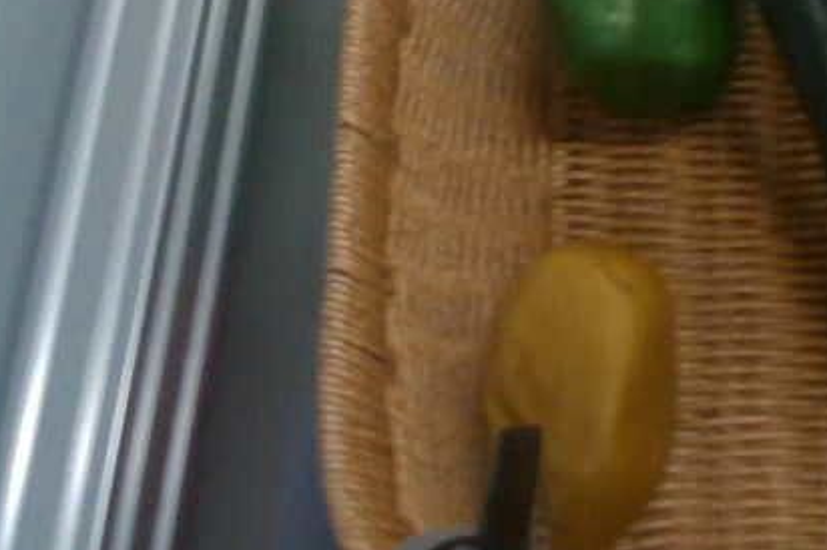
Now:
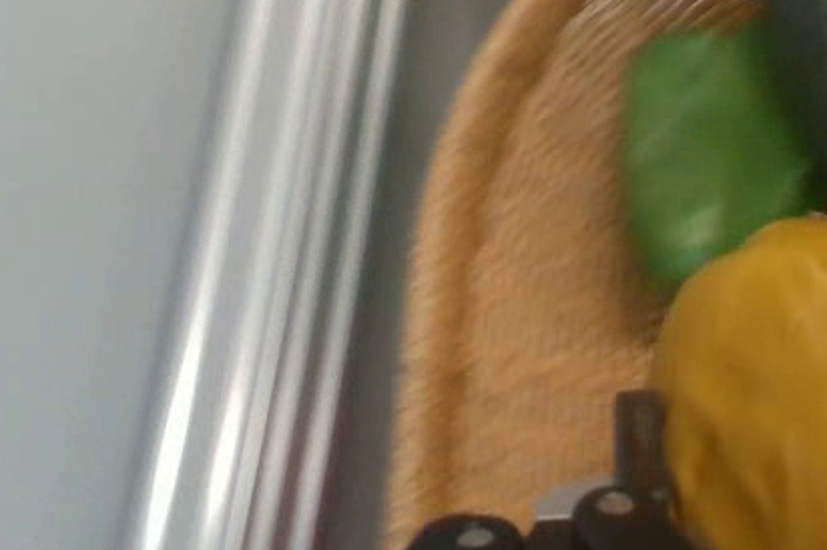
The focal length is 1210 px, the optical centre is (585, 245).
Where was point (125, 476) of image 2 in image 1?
[3, 304]
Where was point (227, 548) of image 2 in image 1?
[111, 373]
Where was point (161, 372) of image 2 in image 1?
[43, 204]
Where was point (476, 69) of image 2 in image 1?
out of view
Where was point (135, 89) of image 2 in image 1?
out of view
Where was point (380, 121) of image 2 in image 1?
out of view
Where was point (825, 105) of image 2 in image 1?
out of view
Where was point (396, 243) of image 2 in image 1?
[283, 102]
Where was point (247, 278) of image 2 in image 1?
[136, 115]
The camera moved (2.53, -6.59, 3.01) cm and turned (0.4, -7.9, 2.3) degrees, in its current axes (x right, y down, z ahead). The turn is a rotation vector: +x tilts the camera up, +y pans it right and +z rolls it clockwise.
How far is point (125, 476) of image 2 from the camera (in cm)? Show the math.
In image 1: (3, 304)
Lens distortion: small
With the camera's turn undone = (3, 304) rotated by (-0.4, 7.9, -2.3) degrees = (199, 328)
Shift in y = 328 - 476 = -148 px
Pixels from centre = 328 - 245 = 83 px
Depth = (focal length · move down - pixels from centre · move ahead) / shift = (1210 · (-6.59) - 83 · 3.01) / (-148) = (-7973.9 - 249.83) / (-148) = -8223.73 / (-148) = 55.6 cm
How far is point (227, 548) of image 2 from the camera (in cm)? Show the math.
In image 1: (111, 373)
Lens distortion: small
With the camera's turn undone = (111, 373) rotated by (-0.4, 7.9, -2.3) degrees = (300, 391)
Shift in y = 391 - 548 = -157 px
Pixels from centre = 391 - 245 = 146 px
Depth = (focal length · move down - pixels from centre · move ahead) / shift = (1210 · (-6.59) - 146 · 3.01) / (-157) = (-7973.9 - 439.46) / (-157) = -8413.36 / (-157) = 53.6 cm
